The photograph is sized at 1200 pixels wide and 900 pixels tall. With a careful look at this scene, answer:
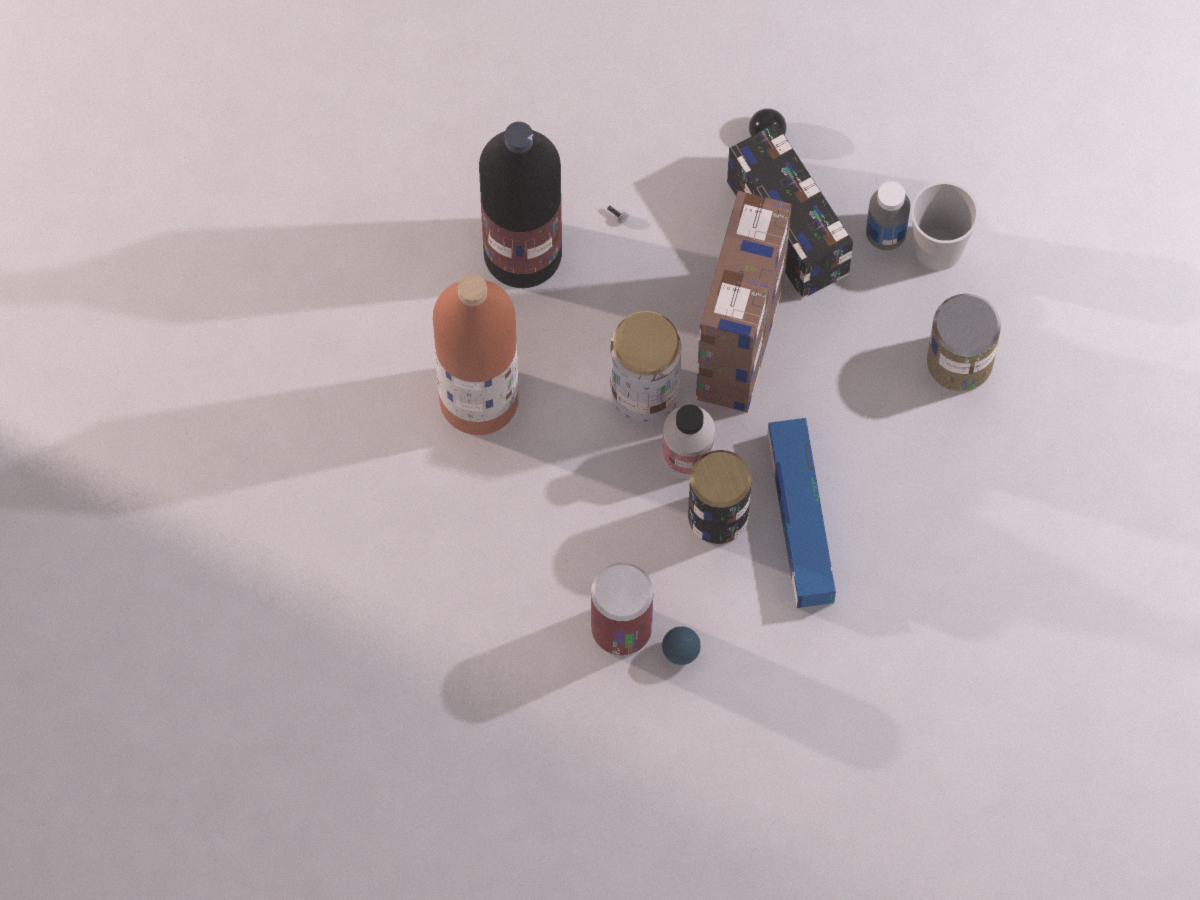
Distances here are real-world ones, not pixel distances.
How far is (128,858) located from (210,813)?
0.099 metres

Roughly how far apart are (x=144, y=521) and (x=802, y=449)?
0.724 meters

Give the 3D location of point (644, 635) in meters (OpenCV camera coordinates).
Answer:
(0.048, 0.200, 5.141)

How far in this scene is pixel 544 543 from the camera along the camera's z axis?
522.2cm

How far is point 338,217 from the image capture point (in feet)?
17.594

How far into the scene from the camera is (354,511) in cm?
523.5

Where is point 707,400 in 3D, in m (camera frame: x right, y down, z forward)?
(0.119, -0.055, 5.276)

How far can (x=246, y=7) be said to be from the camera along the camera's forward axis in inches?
214.88

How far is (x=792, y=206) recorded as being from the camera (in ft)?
17.280

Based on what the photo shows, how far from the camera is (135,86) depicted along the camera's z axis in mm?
5421

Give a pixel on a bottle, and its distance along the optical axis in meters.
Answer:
[686,438], 5.165 meters

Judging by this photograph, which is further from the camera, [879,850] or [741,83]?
[741,83]

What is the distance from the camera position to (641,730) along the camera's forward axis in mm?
5144

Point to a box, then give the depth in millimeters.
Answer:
(810, 210), 5265 millimeters

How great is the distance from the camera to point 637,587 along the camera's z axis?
5.074m

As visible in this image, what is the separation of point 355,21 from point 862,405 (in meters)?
0.739

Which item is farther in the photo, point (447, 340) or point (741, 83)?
point (741, 83)

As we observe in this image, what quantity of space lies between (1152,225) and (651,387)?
0.622 metres
